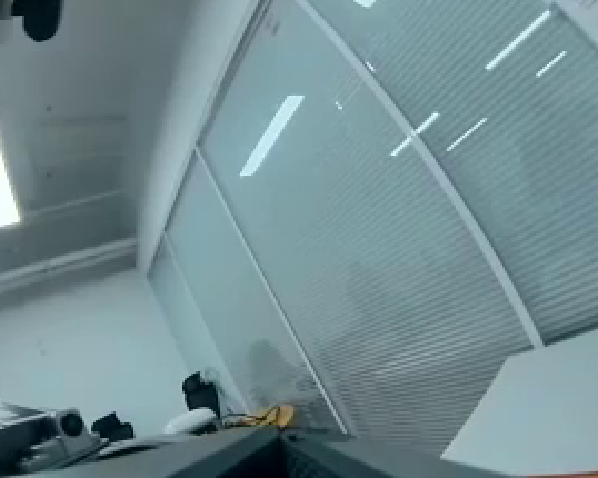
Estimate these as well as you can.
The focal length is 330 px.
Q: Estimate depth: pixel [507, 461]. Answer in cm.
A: 47
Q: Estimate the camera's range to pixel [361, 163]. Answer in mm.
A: 1146
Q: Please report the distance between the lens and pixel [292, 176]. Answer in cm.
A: 142
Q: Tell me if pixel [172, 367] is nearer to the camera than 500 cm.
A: Yes.
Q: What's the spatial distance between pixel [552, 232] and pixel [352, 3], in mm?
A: 927
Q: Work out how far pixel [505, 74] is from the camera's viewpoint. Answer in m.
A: 0.75
